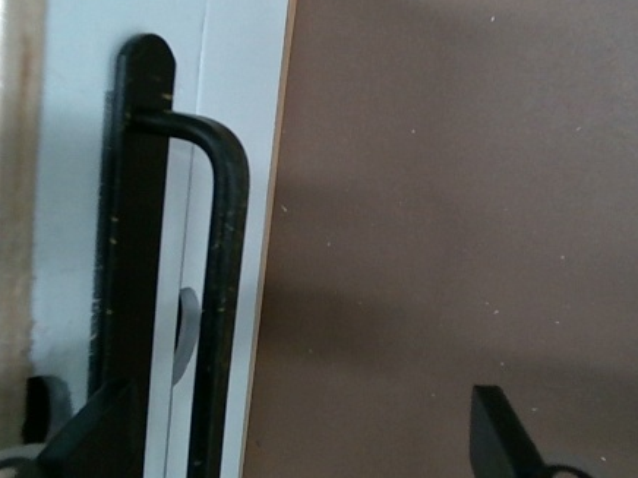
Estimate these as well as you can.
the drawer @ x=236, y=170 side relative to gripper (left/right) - Left
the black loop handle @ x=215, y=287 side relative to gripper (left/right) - Left
